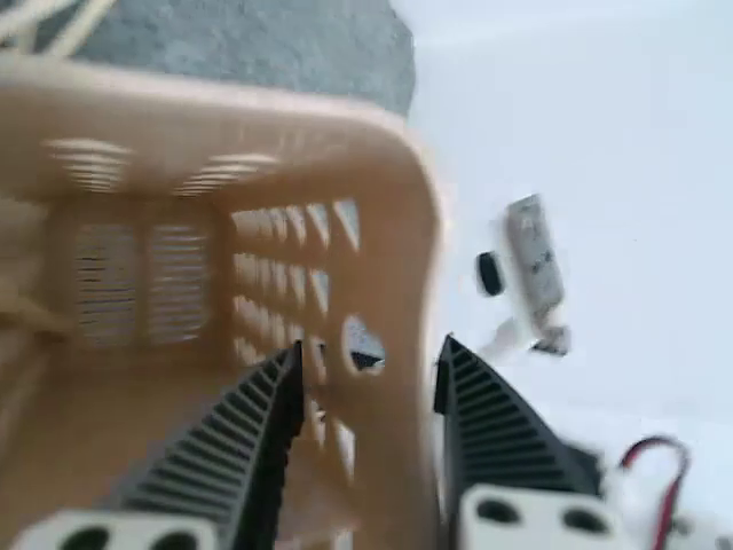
How far into the scene is pixel (667, 156), counting from the camera in mm? Digits only.
=> 502
How far does the camera sit from pixel (669, 117) in mm? Digits only.
=> 495
How much distance lies between pixel (622, 197) and pixel (669, 117), point to point in mm? Digits only.
=> 84
Using depth, how far is pixel (680, 44) from pixel (696, 127) in mm? Digits only.
=> 78
